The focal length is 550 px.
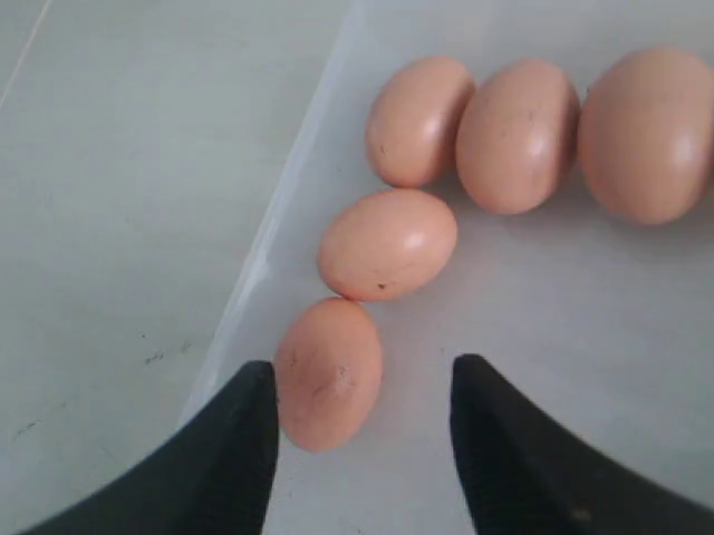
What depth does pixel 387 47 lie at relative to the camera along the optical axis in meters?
0.29

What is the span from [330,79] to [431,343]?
0.16 metres

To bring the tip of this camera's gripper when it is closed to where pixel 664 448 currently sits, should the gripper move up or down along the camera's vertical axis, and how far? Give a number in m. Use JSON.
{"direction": "down", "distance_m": 0.028}

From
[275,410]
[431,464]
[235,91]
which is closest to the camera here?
[275,410]

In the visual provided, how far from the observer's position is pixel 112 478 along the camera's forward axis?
0.30 metres

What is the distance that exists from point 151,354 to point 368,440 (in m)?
0.15

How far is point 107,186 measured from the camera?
1.296ft

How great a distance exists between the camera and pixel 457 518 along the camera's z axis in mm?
194

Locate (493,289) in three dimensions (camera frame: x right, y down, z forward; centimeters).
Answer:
(5.4, 1.7, 21.4)

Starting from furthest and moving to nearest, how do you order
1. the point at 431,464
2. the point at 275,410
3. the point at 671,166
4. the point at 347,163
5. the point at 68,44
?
the point at 68,44
the point at 347,163
the point at 431,464
the point at 671,166
the point at 275,410

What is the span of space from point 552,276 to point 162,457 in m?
0.16

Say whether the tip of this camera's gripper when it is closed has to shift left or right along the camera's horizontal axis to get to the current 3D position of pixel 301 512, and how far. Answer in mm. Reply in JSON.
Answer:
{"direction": "left", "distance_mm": 24}

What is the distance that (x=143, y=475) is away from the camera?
0.08m

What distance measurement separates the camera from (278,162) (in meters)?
0.31

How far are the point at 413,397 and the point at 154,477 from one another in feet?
0.50

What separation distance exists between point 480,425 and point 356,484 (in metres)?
0.14

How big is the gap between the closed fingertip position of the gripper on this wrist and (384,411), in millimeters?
107

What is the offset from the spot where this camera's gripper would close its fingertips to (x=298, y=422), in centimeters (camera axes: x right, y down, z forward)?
(-2.2, 2.9, 7.4)

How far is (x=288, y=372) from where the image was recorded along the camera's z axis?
20.0 cm

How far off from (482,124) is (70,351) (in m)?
0.30

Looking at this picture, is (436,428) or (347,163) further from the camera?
(347,163)

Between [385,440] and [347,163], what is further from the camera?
[347,163]

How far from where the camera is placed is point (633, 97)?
158 millimetres

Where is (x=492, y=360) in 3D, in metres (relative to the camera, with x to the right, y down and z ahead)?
(0.051, 0.043, 0.205)

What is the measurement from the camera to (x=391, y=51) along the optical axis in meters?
0.29

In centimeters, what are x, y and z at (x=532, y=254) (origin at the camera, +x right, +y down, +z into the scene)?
(6.7, 0.3, 21.0)

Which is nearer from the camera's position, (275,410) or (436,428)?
(275,410)
